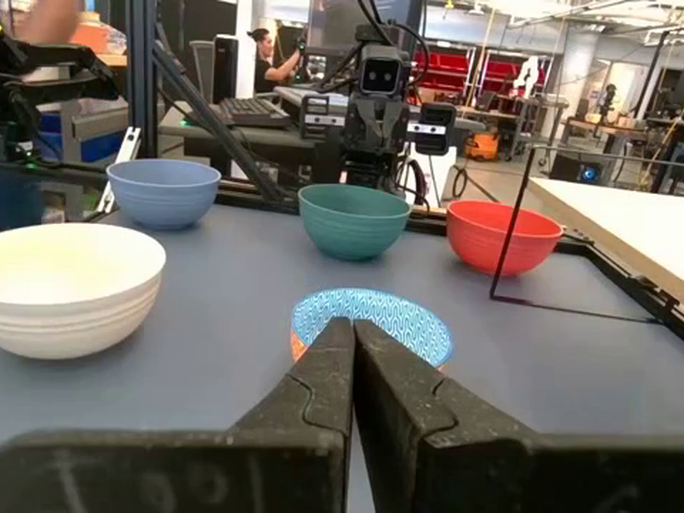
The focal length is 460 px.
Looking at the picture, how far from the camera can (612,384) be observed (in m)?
0.43

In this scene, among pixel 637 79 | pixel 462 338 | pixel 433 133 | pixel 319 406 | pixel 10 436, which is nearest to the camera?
pixel 319 406

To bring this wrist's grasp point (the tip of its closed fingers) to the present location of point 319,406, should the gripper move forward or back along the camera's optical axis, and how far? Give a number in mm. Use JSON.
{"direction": "back", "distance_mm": 46}

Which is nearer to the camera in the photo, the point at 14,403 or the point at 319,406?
the point at 319,406

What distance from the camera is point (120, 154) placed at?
0.69 metres

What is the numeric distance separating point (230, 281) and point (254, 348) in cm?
12.9

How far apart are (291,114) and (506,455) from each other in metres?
1.27

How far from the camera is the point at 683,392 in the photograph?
442mm

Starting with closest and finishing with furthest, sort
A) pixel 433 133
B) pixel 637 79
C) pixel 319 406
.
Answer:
pixel 319 406, pixel 433 133, pixel 637 79

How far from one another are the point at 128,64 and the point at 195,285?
1.381ft

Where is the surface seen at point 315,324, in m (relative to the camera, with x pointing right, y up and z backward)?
(-0.021, -0.053, -0.358)

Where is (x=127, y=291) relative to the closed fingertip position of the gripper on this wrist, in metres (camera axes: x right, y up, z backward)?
(-0.159, -0.007, -0.213)

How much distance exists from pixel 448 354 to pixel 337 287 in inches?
8.59

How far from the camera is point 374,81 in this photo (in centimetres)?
57.4

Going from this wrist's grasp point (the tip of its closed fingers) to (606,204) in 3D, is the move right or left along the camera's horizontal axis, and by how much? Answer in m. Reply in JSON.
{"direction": "right", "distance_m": 0.229}

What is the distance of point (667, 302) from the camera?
0.58m

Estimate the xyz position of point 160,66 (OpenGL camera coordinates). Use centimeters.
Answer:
(-28.5, 29.7, -69.3)

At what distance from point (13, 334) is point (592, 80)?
5.05 meters

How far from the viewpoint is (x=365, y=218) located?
56.6cm

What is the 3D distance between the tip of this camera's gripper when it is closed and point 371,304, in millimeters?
284

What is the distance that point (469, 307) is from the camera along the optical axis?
1.755 feet

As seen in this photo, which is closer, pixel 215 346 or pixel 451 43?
pixel 215 346

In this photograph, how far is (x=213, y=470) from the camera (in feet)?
0.11

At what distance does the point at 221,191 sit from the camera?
77.5 cm

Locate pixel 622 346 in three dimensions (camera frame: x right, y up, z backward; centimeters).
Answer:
(29.6, -9.6, -50.4)

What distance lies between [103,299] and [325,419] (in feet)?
0.98

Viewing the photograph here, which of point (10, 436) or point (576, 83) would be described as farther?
point (576, 83)
